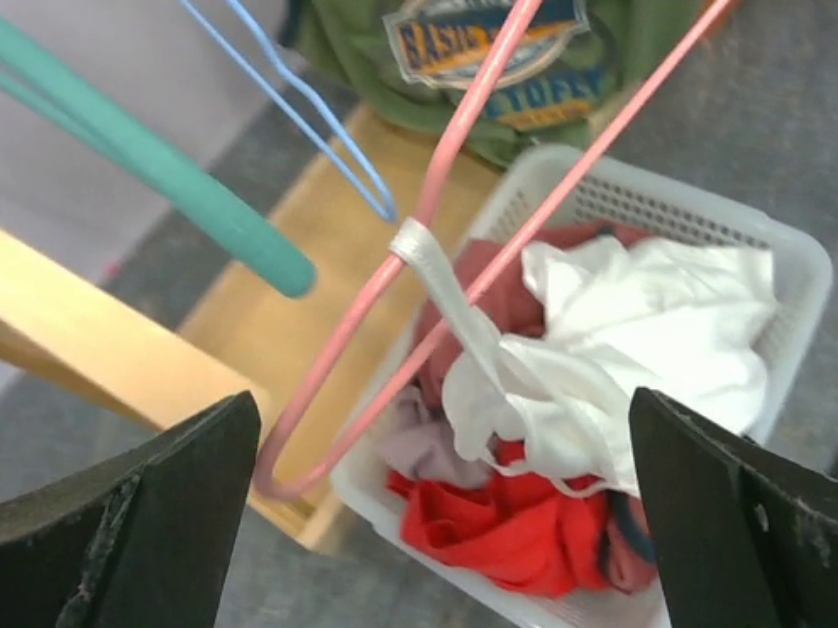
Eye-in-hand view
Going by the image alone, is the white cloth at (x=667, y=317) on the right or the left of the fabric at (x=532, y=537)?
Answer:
Right
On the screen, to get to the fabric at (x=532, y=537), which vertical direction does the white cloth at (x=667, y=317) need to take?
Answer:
Down
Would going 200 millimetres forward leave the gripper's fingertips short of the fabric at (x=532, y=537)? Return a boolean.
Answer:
False
